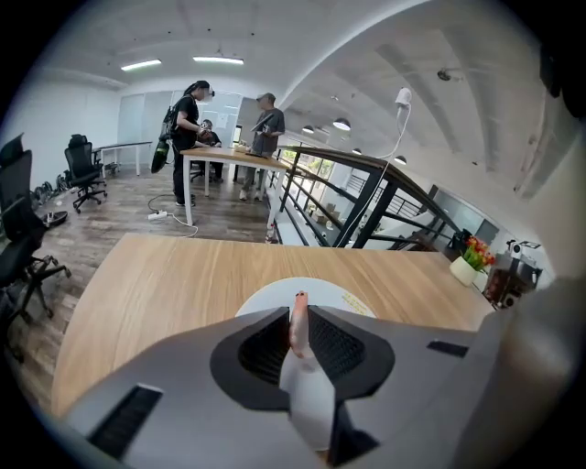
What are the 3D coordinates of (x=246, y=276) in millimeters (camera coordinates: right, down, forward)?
(-59, 47, 160)

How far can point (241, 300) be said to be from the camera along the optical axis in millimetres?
132

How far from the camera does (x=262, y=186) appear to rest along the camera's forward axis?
221.9 centimetres

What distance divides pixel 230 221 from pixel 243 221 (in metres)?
0.15

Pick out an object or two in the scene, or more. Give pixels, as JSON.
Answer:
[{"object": "shrimp", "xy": [298, 333]}, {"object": "white plate", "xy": [355, 301]}]

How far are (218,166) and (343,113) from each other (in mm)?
5420

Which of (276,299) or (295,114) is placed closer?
(276,299)

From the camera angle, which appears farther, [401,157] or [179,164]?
[401,157]

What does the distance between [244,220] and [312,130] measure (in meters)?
6.16

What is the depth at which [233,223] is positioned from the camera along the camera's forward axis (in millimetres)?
1527

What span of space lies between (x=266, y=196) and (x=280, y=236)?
1.36m

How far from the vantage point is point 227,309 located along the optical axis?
120 millimetres

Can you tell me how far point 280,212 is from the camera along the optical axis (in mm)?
1974

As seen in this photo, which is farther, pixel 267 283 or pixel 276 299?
pixel 267 283

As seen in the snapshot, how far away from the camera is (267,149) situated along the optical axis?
1.87 m

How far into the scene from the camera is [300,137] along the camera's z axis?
6.28 m

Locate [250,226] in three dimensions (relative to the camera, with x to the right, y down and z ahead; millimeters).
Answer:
(-529, -134, 1580)

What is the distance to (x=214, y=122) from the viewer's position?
2.99 metres
